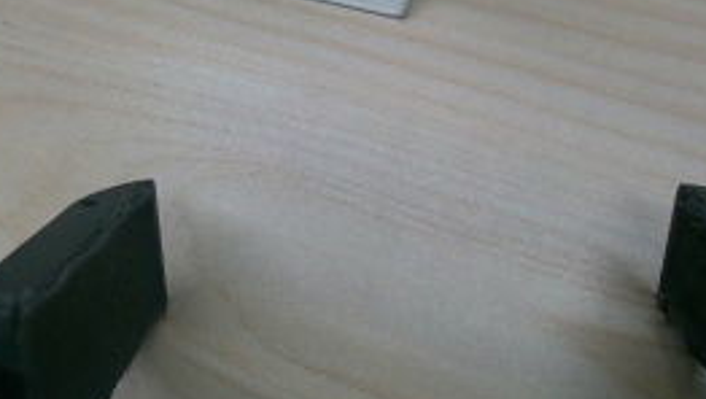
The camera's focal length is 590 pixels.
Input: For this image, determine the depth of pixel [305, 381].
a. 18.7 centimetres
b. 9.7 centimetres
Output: b.
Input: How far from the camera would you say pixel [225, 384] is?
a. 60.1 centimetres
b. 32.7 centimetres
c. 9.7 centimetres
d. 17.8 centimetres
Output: c.
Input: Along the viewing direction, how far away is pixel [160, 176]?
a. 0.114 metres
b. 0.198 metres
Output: a.
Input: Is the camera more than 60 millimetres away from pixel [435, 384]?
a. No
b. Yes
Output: b.
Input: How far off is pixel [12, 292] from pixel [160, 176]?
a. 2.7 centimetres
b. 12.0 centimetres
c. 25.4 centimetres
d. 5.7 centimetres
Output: d.
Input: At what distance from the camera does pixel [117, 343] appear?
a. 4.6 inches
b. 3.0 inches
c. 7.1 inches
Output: b.
